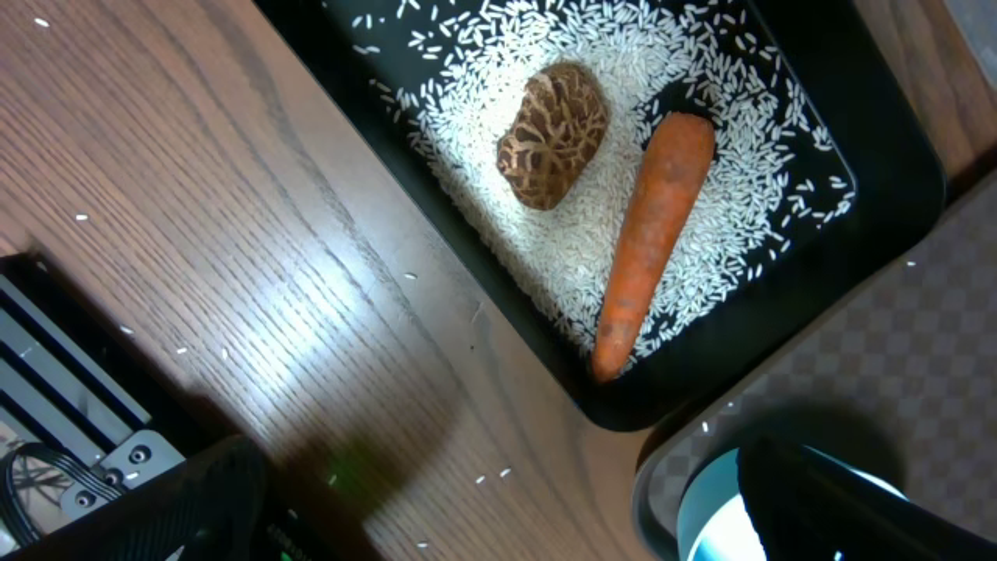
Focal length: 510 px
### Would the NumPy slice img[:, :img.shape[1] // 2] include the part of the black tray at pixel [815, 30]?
No

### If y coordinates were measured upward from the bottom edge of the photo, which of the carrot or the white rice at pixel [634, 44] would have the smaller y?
The carrot

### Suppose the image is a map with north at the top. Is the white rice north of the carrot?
Yes

